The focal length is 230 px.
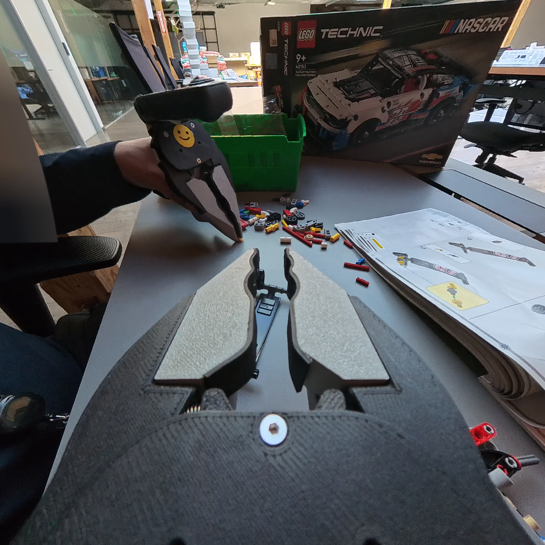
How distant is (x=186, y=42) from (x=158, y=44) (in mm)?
2597

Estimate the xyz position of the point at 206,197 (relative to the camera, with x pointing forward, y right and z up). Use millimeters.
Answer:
(294, -85, 96)

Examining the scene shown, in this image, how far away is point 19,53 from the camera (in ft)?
9.242

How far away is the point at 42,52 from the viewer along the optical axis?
9.946 ft

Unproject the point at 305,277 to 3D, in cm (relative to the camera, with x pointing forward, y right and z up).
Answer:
(10.6, 1.5, -0.2)

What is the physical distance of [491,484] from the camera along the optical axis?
4.5 centimetres

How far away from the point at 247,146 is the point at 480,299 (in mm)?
393

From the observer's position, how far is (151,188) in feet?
1.009

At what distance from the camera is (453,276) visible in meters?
0.249

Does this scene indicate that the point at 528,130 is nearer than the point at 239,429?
No

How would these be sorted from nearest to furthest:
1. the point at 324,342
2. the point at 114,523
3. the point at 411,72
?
1. the point at 114,523
2. the point at 324,342
3. the point at 411,72

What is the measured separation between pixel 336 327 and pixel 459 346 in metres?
0.208

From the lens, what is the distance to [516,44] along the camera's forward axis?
174.69 inches

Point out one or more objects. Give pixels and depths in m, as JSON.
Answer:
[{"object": "grey table", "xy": [182, 274], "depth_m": 0.292}, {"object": "black assembly", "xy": [266, 306], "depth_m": 0.247}, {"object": "cross pin", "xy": [272, 286], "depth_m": 0.255}, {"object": "open instruction booklet", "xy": [460, 265], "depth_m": 0.267}, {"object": "green bin", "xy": [265, 159], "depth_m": 0.419}]

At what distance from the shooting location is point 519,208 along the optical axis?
403 millimetres

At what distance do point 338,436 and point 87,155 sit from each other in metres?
0.381

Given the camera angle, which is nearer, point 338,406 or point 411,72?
point 338,406

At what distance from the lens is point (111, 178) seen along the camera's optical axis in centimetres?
29.4
